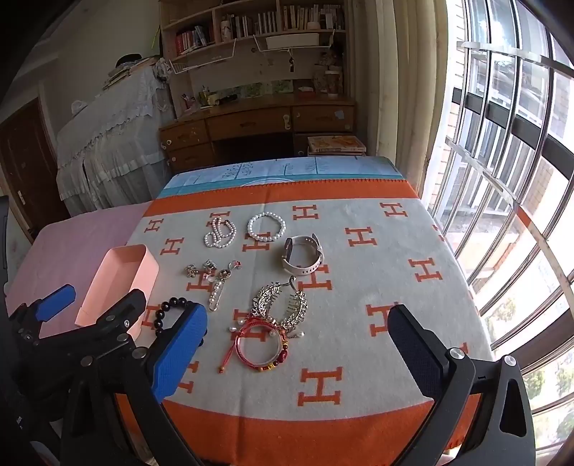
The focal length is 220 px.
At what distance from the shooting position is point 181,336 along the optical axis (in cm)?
7.9

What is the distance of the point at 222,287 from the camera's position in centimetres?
30.6

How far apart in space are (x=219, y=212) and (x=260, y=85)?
143.6 cm

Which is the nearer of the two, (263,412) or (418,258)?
(263,412)

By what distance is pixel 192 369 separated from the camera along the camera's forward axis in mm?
222

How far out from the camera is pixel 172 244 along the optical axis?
1.249 ft

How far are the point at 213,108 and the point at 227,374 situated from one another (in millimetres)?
1502

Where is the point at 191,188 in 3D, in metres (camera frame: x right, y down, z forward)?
(-0.286, -0.159, 0.531)

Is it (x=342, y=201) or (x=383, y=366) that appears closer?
(x=383, y=366)

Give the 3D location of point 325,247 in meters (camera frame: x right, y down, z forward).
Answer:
(0.044, 0.001, 0.347)

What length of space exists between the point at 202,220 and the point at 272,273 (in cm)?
21.3

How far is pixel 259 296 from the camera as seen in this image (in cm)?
29.0

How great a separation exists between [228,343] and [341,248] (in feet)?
0.713

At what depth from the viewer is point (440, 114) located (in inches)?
14.04

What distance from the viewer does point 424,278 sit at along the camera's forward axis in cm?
28.7

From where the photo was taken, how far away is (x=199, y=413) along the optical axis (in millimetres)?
182

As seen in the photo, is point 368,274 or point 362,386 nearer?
point 362,386

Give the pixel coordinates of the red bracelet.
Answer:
[260, 348]
